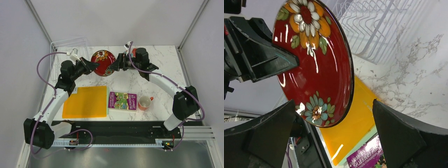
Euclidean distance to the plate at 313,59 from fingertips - 6.0 cm
